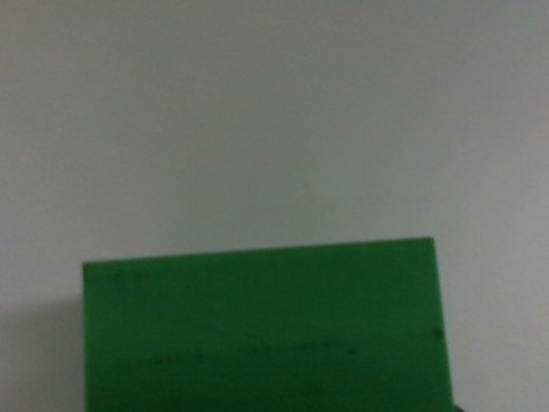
Operator: Tell me the distance between the green cube near (268,352) and the point at (459,358). (Unit: centimeters) Leave out the unit.
Robot: 7.8
Operator: i need the depth for the green cube near (268,352)
(Unit: centimeters) Leave out the unit.
Robot: 9.1
Operator: how far away is the point at (20,5) from the camera in this shot
(Unit: centimeters) Leave out the unit.
Robot: 16.6
